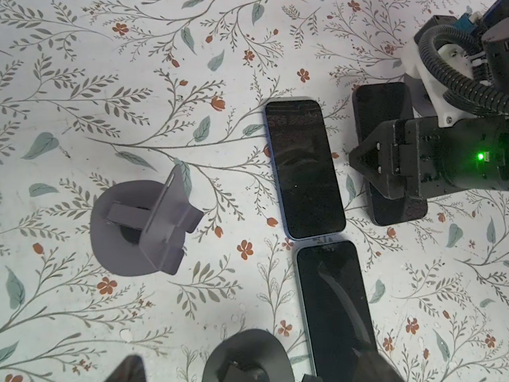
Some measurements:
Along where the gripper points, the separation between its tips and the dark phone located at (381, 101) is 34.1 centimetres.
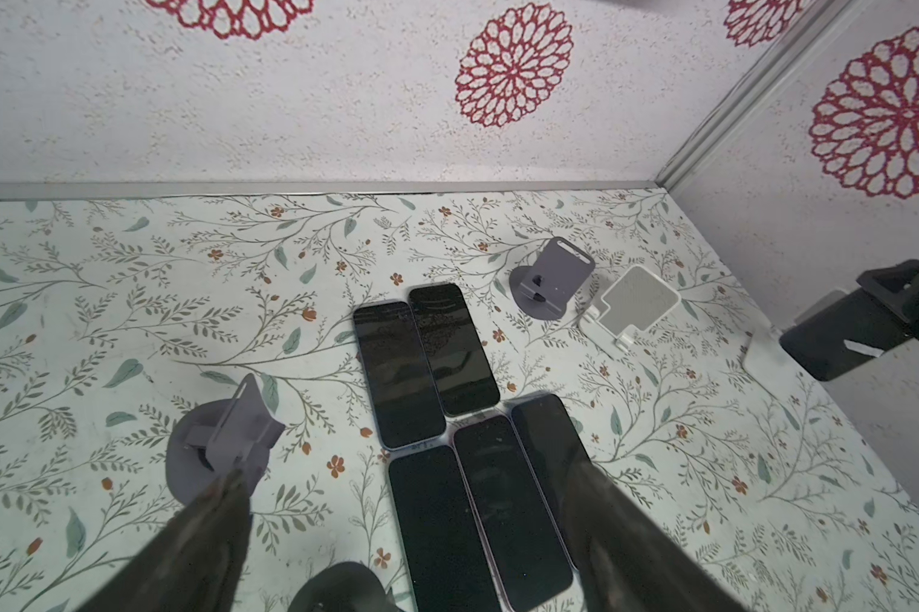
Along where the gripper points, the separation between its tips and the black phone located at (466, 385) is 27.7 centimetres.
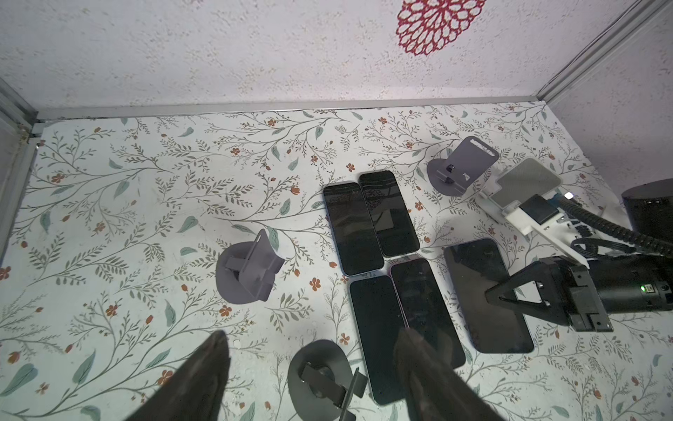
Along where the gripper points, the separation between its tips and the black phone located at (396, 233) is 27.4 centimetres.
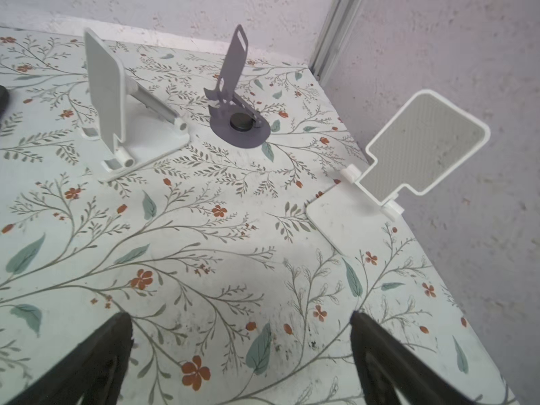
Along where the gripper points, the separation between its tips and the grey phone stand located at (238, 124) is 25.5 centimetres.
